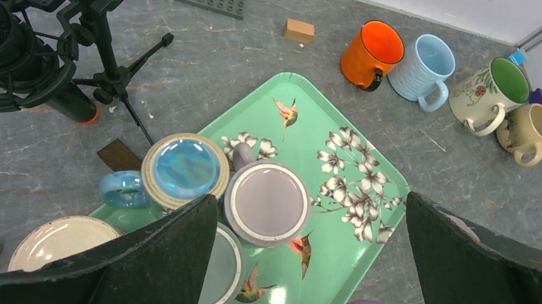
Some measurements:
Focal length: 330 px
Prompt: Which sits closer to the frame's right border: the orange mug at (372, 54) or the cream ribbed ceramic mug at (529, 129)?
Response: the cream ribbed ceramic mug

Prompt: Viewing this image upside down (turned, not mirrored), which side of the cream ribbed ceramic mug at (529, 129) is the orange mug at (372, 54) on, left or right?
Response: right

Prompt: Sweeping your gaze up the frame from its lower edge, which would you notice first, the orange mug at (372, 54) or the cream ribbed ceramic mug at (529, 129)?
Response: the cream ribbed ceramic mug

